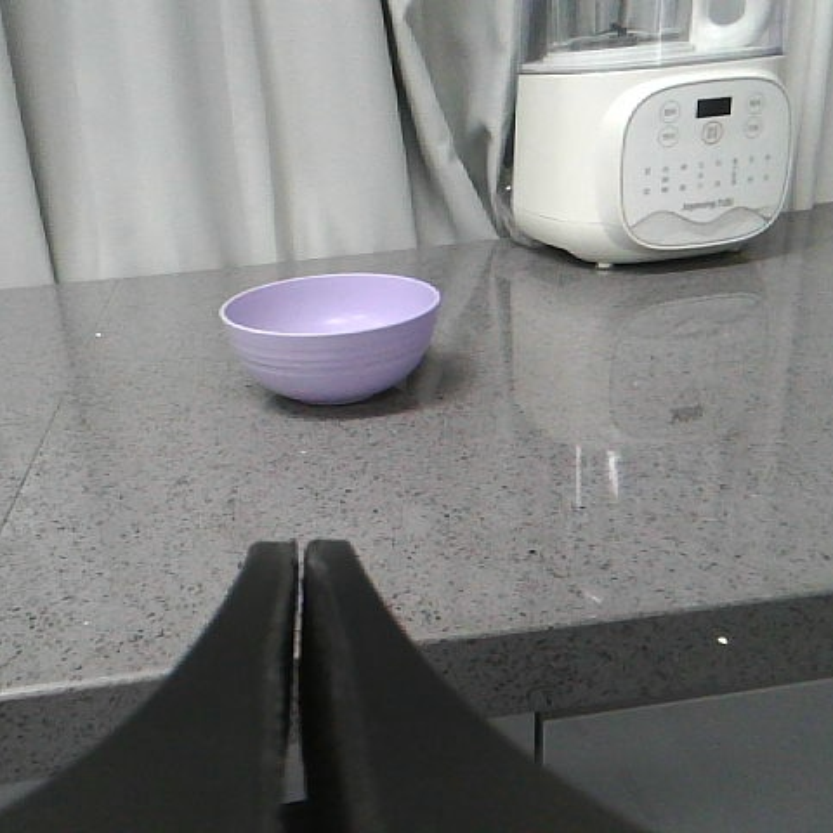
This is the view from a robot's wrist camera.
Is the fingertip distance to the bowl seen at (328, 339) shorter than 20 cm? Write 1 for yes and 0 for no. 0
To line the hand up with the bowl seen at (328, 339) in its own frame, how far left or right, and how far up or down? 1.7 cm right, then 7.3 cm down
